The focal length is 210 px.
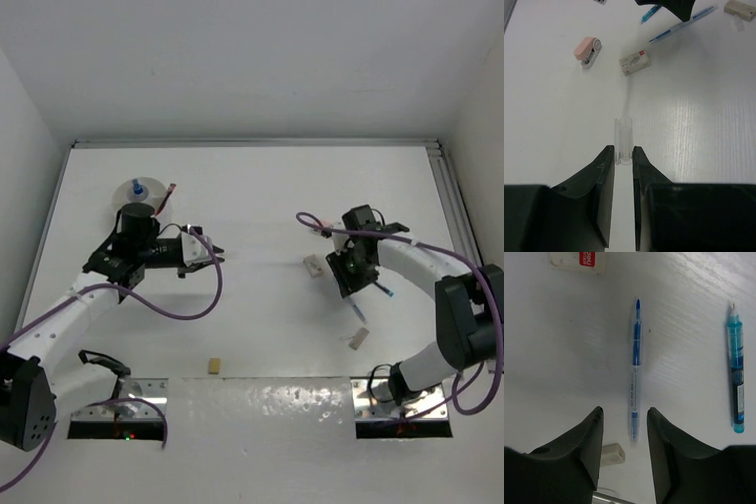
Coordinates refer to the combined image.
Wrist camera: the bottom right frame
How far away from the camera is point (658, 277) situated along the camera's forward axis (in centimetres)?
12.6

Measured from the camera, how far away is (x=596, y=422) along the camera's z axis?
0.364 feet

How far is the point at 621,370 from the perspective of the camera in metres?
0.165

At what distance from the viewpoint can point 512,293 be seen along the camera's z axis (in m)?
0.133

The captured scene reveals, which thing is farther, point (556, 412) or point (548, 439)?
point (548, 439)

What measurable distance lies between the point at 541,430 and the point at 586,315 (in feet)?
0.443

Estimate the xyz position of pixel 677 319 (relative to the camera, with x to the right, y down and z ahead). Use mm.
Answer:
(32, -39, 140)

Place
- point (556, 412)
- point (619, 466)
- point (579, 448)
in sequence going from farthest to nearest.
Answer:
point (619, 466)
point (556, 412)
point (579, 448)

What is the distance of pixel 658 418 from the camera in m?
0.117

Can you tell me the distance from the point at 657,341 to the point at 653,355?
0.012 metres

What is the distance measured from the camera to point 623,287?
0.129 metres

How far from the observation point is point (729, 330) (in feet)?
0.461

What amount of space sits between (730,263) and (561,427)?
0.194 meters

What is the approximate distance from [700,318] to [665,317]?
2.4 centimetres

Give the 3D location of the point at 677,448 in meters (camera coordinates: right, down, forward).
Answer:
(0.017, 0.025, 0.074)

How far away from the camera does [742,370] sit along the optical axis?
0.155 m

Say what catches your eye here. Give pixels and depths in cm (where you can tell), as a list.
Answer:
- teal pen (736, 378): 15.7 cm
- red label (588, 258)
- small tan block (612, 454): 21.8 cm
- blue pen (635, 367): 15.7 cm

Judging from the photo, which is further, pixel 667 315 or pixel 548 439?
pixel 548 439
